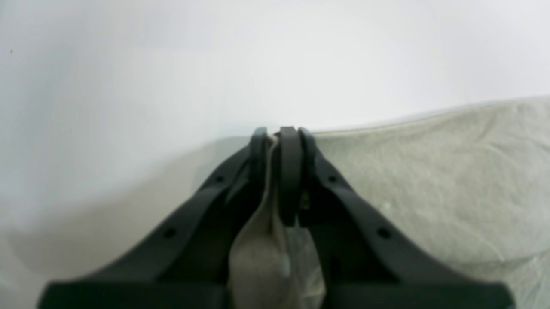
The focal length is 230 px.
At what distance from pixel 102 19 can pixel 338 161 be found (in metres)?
0.167

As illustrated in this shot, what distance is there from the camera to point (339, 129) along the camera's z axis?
130 mm

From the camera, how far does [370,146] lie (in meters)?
0.128

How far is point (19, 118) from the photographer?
0.137 m

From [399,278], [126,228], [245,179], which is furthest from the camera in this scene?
[126,228]

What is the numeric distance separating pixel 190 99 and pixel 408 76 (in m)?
0.126

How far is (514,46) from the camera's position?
0.134m

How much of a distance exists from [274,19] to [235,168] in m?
0.098

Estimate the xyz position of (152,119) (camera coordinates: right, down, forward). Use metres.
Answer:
(-0.072, -0.021, 0.132)

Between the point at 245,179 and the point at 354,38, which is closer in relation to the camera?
the point at 245,179

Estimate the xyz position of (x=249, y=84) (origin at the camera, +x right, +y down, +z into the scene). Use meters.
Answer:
(-0.017, -0.041, 0.132)

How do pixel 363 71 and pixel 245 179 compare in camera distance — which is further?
pixel 363 71

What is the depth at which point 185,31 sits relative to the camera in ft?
0.452

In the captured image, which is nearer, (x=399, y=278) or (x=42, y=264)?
(x=399, y=278)

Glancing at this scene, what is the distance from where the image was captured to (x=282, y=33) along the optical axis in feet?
0.447

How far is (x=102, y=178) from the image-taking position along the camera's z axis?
5.08 inches

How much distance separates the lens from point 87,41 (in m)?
0.142

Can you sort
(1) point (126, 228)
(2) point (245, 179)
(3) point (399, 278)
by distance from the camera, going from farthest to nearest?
(1) point (126, 228), (2) point (245, 179), (3) point (399, 278)

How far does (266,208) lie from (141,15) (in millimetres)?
140

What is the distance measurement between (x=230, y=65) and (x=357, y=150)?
0.284 feet

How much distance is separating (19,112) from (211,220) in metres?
0.158

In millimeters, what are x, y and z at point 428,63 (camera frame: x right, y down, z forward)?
(87, -55, 135)

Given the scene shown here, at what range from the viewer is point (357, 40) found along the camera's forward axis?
0.137m
